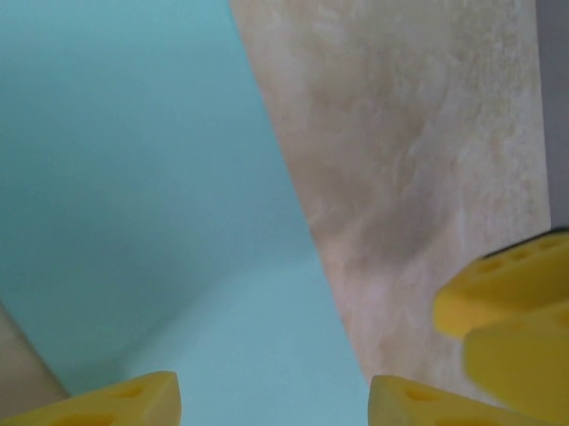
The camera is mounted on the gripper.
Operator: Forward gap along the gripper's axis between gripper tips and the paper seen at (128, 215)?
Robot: 3 cm.
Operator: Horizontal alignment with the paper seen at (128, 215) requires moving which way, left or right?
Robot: Left.
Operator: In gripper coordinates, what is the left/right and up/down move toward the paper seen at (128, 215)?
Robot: Left: 4 cm, up: 3 cm.
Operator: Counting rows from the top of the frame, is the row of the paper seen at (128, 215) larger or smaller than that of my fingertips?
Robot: Smaller.
